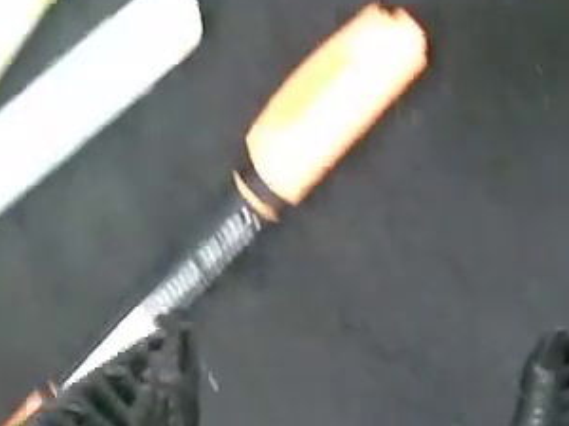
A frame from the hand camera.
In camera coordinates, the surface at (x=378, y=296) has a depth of 0.191 m.
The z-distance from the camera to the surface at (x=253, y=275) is 0.192 m.
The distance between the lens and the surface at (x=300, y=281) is 0.191 m.
